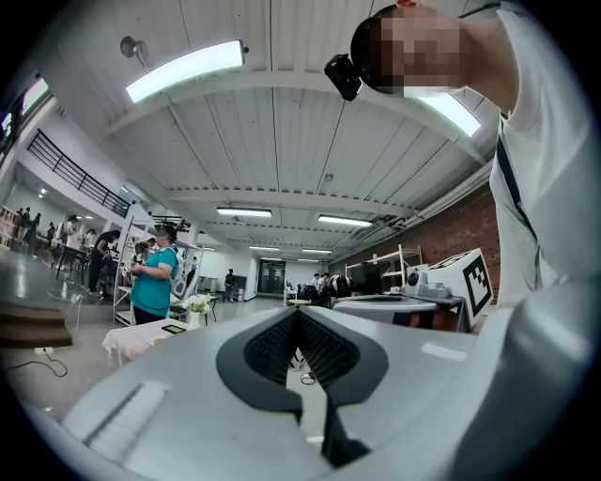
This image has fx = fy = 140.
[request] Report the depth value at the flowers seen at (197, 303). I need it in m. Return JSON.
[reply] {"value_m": 0.731}
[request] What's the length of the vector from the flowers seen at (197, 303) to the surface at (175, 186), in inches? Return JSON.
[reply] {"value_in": 124.8}
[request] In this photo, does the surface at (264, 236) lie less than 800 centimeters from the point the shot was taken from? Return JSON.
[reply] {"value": true}
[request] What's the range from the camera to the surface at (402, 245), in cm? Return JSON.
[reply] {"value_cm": 339.1}
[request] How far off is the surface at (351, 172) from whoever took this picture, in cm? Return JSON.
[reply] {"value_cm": 214.0}
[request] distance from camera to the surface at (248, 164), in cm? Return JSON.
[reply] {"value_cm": 206.5}
